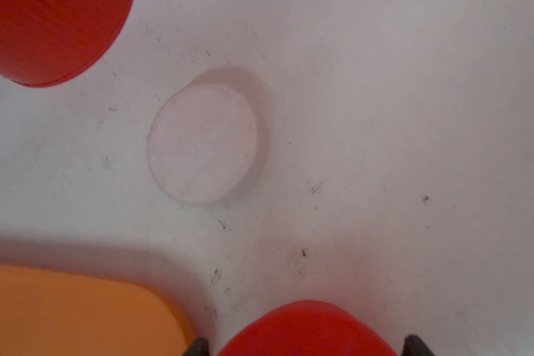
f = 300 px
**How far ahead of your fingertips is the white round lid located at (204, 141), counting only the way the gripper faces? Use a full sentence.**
The forward distance from the fingertips along the approach axis to the white round lid located at (204, 141) is 6.7 cm.

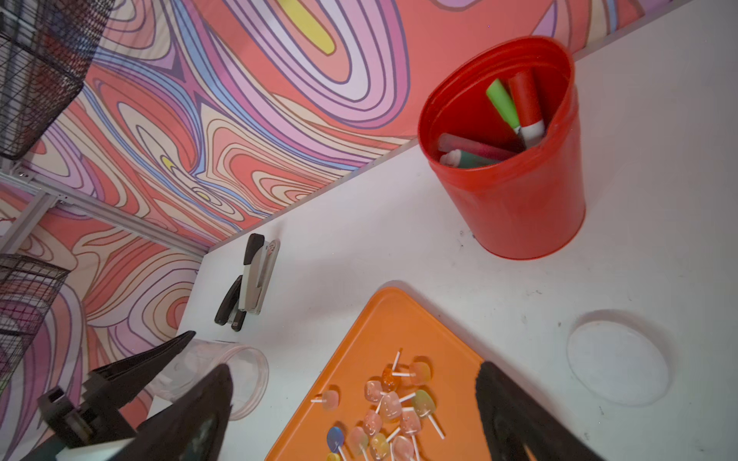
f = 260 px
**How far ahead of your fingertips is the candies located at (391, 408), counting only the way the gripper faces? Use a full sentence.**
The forward distance from the fingertips along the approach axis to the candies located at (391, 408) is 10.2 cm.

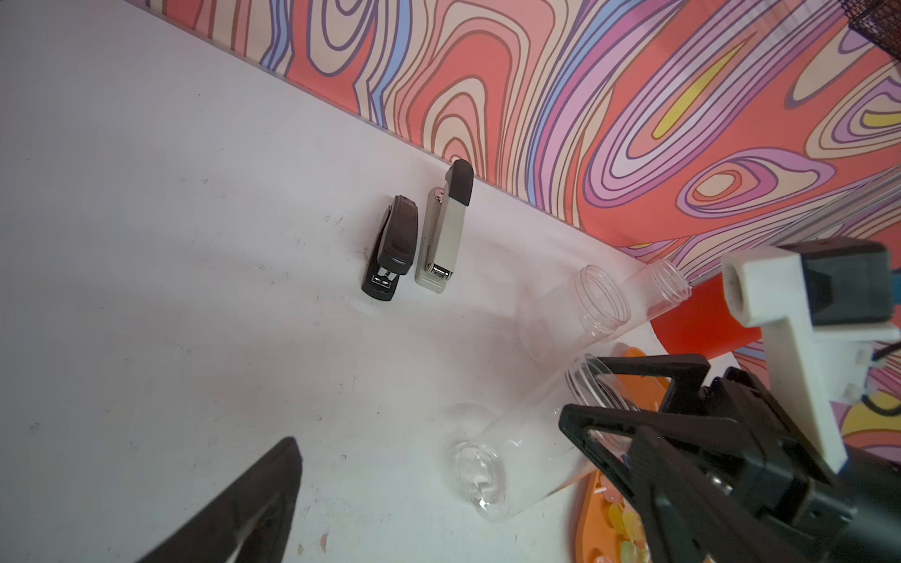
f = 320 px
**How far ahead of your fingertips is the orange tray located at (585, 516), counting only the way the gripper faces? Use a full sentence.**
The forward distance from the fingertips along the approach axis to the orange tray located at (585, 516) is 8.9 cm.

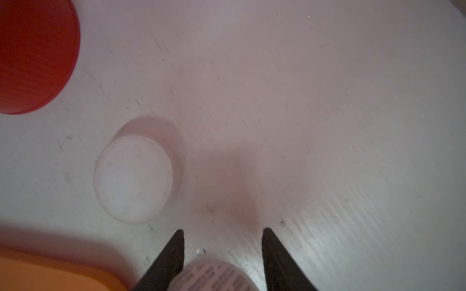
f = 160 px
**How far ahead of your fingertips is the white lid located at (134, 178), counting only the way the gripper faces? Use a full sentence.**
The forward distance from the fingertips along the approach axis to the white lid located at (134, 178) is 2.3 cm.

